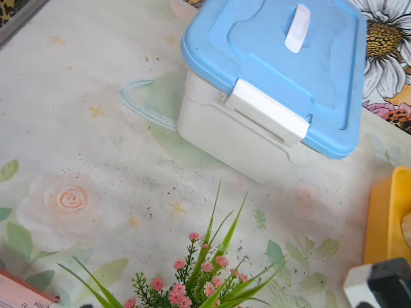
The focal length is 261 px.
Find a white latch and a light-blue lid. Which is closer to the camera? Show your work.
White latch: pixel (267, 110), depth ≈ 28.3 cm
Light-blue lid: pixel (271, 64), depth ≈ 31.4 cm
Depths: 28.3 < 31.4
Answer: white latch
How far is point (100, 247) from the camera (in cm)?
32.6
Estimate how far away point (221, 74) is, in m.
0.28
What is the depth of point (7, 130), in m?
0.34
